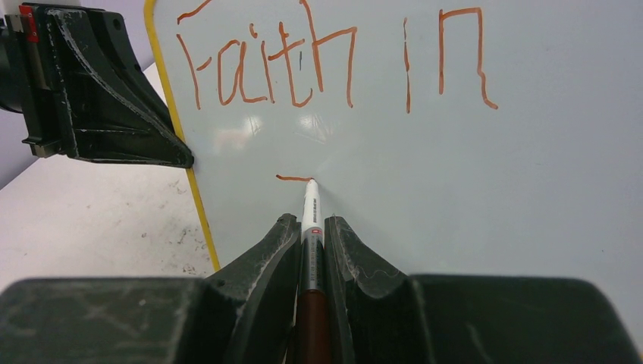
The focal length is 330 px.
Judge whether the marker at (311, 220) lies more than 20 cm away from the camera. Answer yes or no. No
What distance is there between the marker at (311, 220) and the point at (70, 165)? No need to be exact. 61 cm
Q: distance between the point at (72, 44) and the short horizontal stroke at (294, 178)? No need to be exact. 16 cm
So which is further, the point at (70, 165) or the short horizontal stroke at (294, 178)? The point at (70, 165)
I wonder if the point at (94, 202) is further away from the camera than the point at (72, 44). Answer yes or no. Yes
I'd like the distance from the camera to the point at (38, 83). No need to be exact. 21 cm
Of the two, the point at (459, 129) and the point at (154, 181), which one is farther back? The point at (154, 181)
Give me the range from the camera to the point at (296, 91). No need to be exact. 21 cm
